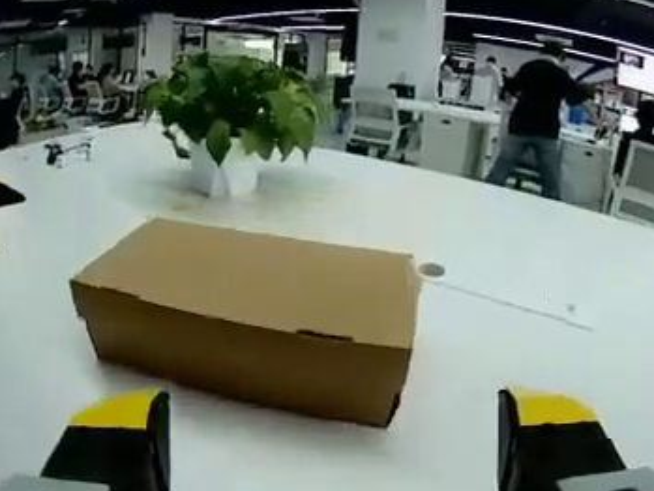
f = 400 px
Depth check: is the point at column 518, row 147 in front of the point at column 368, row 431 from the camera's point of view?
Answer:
No
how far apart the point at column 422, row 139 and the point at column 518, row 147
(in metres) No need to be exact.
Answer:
0.9
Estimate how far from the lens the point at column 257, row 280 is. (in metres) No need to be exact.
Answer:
0.3
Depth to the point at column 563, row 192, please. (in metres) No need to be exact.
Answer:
2.6
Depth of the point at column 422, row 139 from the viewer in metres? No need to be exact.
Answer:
3.2
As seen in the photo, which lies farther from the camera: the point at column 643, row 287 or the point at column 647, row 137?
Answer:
point at column 647, row 137
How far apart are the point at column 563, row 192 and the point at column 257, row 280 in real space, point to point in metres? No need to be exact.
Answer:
3.0
